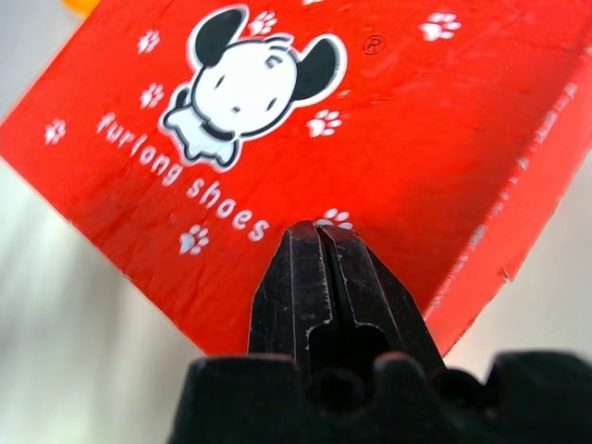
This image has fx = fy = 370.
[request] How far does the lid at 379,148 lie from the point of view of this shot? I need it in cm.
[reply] 10.9
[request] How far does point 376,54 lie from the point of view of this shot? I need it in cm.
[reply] 12.0
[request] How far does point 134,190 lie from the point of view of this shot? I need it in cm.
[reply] 13.5
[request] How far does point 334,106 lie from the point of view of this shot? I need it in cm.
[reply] 11.7
